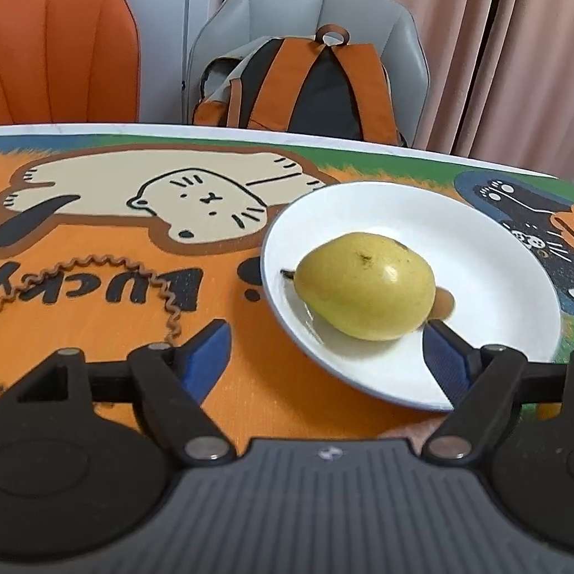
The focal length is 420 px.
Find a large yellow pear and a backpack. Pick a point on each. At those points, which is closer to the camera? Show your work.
Large yellow pear: pixel (368, 285), depth ≈ 21.3 cm
Backpack: pixel (312, 87), depth ≈ 69.5 cm
Depths: 21.3 < 69.5
Answer: large yellow pear
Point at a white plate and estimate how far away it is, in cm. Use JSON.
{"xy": [507, 303], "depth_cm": 28.2}
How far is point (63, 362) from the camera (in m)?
0.08
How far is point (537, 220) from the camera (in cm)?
42.6
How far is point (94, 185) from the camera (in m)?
0.34
